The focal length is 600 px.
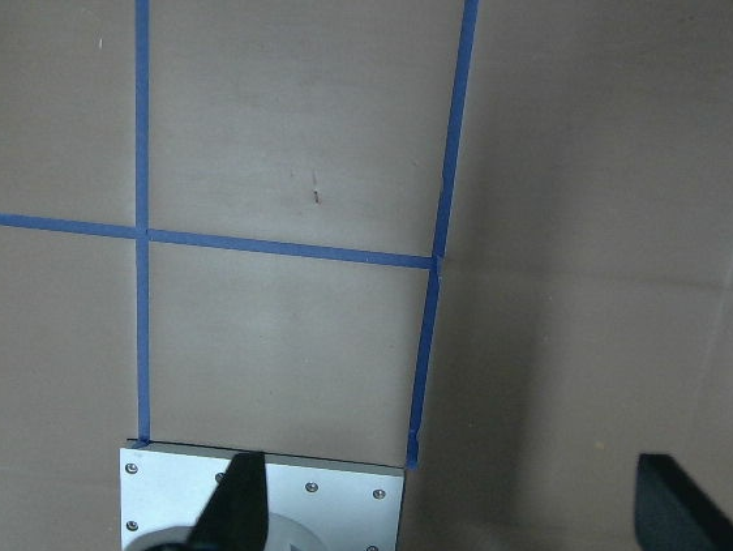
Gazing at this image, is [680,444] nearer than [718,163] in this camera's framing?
No

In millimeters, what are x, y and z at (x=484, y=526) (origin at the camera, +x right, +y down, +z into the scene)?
(109, 232, 556)

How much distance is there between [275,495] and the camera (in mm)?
548

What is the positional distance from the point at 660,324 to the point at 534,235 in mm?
133

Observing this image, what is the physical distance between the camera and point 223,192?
0.486 meters

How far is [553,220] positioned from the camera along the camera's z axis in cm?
47.9

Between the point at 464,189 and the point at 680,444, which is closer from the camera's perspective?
the point at 464,189

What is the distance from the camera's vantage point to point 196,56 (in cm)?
45.9

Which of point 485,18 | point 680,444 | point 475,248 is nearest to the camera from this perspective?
point 485,18

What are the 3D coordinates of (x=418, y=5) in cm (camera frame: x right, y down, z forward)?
(3.8, -19.8, 44.2)

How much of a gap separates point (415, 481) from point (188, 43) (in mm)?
410

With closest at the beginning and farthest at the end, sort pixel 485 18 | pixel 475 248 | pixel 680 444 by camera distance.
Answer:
pixel 485 18 → pixel 475 248 → pixel 680 444

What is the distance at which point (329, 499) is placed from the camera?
54.6 centimetres

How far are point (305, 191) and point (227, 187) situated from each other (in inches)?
2.45

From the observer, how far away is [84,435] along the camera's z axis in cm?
55.0

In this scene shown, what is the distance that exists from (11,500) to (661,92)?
664 mm

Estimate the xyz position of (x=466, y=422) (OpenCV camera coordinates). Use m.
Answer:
(0.088, 0.129, 0.529)

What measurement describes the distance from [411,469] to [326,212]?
24.3 centimetres

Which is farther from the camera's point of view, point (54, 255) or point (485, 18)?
point (54, 255)

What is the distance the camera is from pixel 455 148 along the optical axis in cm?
46.8

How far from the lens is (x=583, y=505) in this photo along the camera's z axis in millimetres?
546

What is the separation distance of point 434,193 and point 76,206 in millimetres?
288

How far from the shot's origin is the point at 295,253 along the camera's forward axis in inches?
19.49
